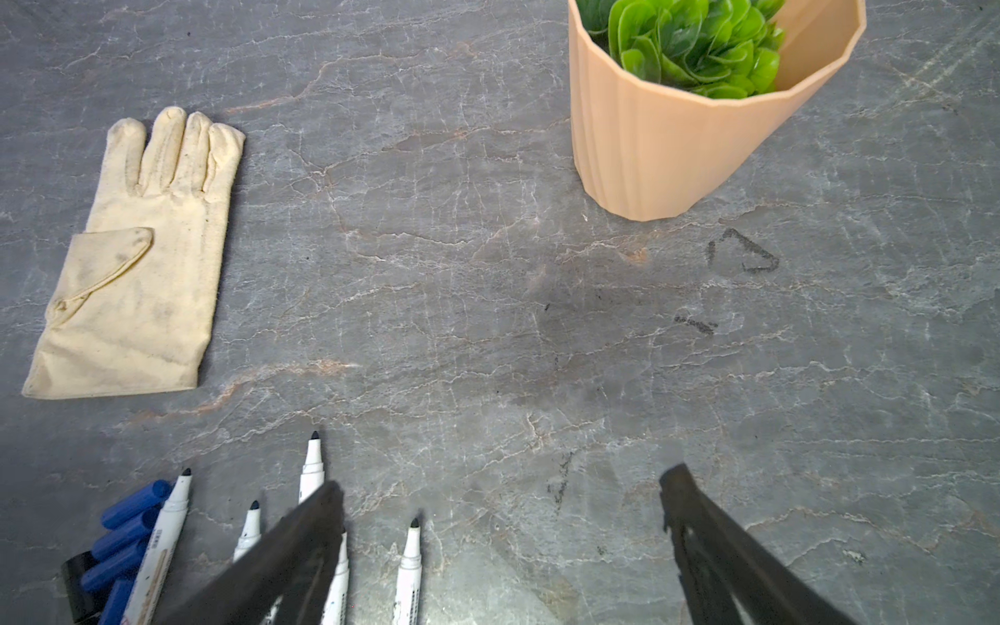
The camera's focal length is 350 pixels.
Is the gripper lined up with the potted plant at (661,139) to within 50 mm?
No
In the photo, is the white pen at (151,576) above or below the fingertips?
Below
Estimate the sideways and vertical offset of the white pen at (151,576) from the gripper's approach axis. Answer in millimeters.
left: 225, then down: 159
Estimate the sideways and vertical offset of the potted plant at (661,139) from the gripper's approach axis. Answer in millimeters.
right: 80, then up: 76
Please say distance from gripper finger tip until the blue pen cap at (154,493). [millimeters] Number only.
274
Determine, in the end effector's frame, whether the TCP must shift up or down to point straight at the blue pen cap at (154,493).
down
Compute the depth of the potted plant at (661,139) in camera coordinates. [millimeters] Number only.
176
